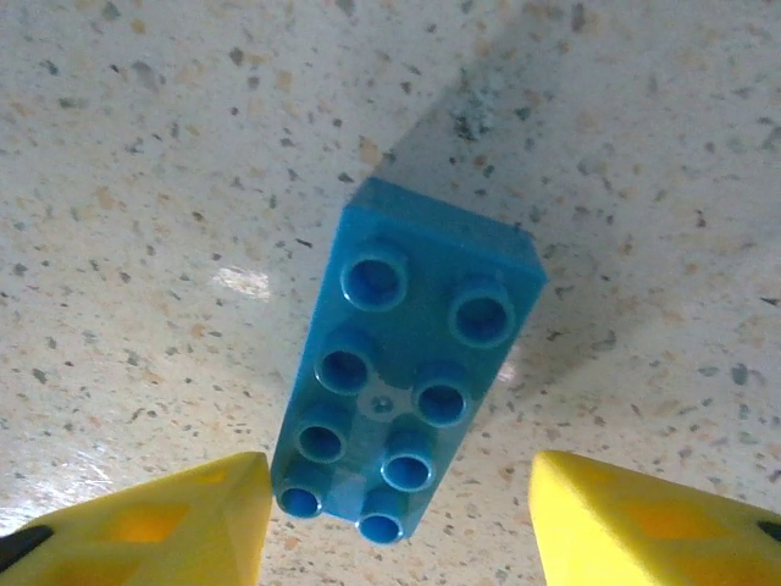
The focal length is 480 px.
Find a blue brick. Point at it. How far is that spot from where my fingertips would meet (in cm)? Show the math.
Where the fingertips would meet: pixel (399, 475), depth ≈ 9.3 cm
Blue brick: pixel (432, 286), depth ≈ 7.0 cm
Forward = object depth - fingertip depth = 7.0 - 9.3 = -2.3 cm
Right of the fingertips ≈ 0.5 cm
Down from the fingertips ≈ -3.6 cm
Distance = sqrt(forward^2 + right^2 + down^2) = sqrt((-2.3)^2 + 0.5^2 + (-3.6)^2) = 4.3 cm
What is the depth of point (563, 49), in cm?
7.2
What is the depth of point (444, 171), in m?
0.08
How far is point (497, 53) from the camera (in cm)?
7.4
